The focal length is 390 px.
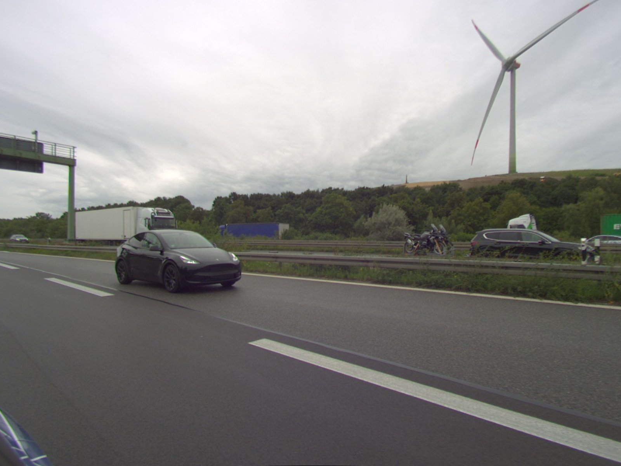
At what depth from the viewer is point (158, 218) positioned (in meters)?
36.3

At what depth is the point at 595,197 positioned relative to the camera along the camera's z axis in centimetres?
7102

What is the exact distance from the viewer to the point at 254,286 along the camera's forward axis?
11192mm

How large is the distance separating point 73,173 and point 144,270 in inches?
987

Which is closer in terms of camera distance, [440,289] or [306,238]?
[440,289]

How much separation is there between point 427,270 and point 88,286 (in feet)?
32.0

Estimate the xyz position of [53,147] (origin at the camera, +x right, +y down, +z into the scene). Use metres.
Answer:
(-20.10, -6.49, 30.46)

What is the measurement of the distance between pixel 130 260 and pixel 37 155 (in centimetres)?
2419

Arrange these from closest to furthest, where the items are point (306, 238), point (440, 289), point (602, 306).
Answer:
point (602, 306), point (440, 289), point (306, 238)

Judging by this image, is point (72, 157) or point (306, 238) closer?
point (72, 157)

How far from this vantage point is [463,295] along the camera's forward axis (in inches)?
359

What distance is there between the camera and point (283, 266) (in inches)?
600

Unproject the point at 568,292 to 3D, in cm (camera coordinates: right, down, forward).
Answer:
(546, 123, 814)

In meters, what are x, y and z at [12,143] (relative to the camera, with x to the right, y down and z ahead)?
(-21.74, -6.34, 28.48)

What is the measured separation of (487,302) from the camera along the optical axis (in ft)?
28.0

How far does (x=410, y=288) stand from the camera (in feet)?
33.9

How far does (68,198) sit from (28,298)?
25279mm

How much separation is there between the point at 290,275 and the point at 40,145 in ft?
88.8

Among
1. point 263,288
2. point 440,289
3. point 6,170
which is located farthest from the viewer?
point 6,170

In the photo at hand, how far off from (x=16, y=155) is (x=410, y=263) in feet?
98.7

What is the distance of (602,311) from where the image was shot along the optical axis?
24.1ft

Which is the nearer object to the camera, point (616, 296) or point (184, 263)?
point (616, 296)

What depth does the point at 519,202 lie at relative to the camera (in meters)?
63.7
